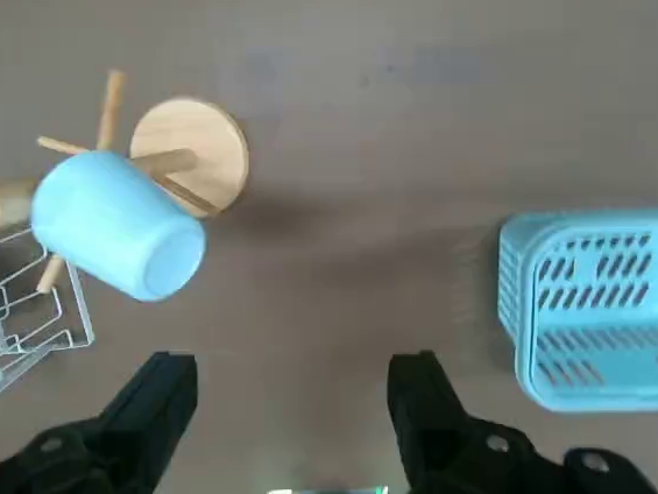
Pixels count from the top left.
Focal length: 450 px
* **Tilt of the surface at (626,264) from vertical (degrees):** 86
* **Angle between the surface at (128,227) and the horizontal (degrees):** 40
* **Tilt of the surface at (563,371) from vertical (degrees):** 2
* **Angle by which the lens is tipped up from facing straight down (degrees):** 17
